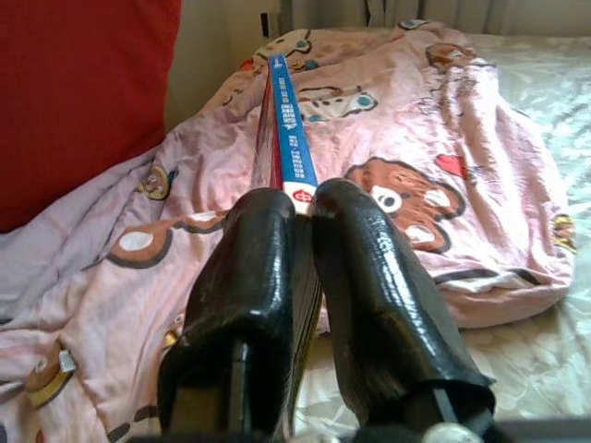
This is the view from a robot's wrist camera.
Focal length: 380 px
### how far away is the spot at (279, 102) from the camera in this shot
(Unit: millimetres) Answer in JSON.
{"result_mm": 154}

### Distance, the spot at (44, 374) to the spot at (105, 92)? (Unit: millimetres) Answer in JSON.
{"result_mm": 395}

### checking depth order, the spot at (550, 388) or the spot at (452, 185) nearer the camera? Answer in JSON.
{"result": "spot at (550, 388)"}

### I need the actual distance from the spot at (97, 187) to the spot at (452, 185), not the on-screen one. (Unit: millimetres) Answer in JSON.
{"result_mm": 595}

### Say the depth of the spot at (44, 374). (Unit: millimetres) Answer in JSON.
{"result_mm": 375}

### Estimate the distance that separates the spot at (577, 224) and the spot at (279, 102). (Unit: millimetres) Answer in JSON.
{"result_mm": 607}

